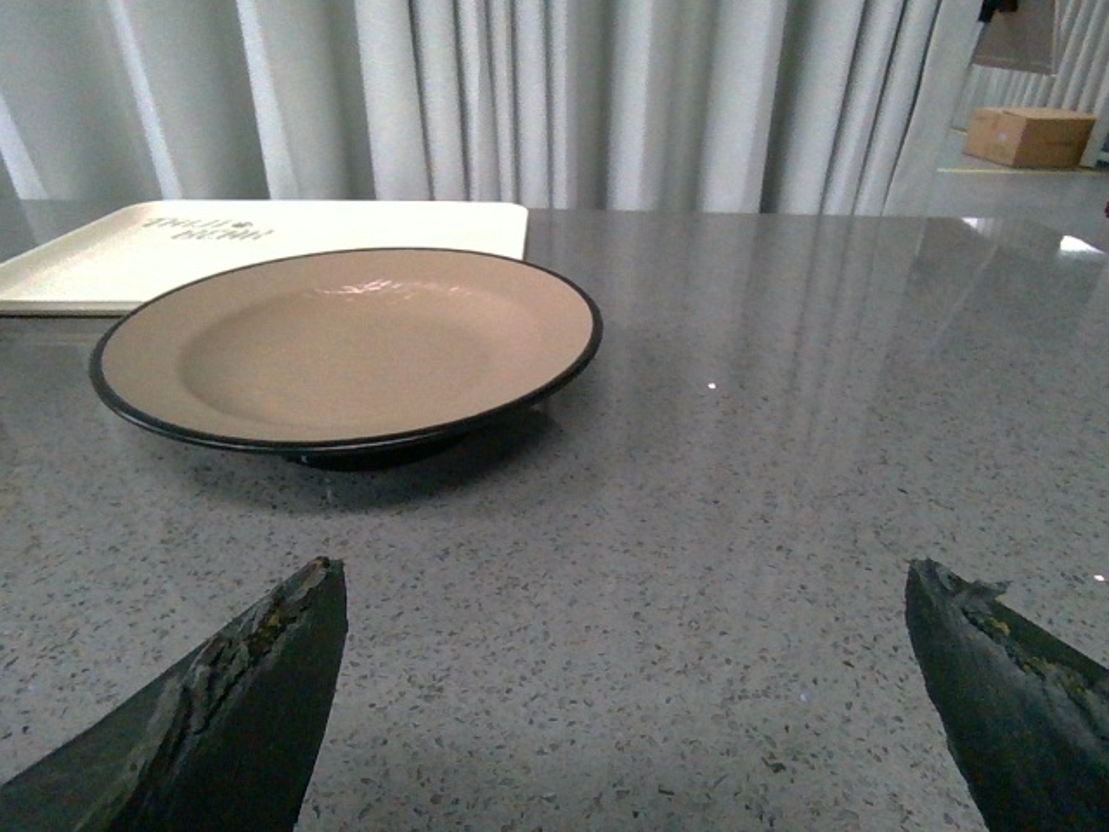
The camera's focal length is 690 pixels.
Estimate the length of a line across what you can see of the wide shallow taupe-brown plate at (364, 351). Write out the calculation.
Real size ≈ 21.4 cm
Edge pixels: (93, 383), (599, 323)
Size in the image = √((599 − 93)² + (383 − 323)²) = 510 px
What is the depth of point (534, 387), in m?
0.284
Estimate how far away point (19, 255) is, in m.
0.570
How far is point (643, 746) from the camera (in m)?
0.189
